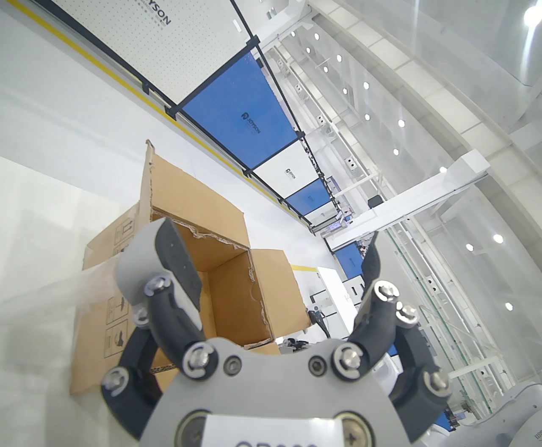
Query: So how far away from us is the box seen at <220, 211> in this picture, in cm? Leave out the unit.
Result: 51.1
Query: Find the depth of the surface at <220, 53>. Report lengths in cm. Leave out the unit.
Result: 182.3
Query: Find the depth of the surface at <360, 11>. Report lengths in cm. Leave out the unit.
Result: 541.2
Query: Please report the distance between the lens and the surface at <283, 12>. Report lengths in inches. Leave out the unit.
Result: 212.4
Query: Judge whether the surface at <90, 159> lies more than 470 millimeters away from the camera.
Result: Yes
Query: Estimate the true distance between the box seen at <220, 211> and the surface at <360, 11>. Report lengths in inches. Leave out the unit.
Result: 328.0
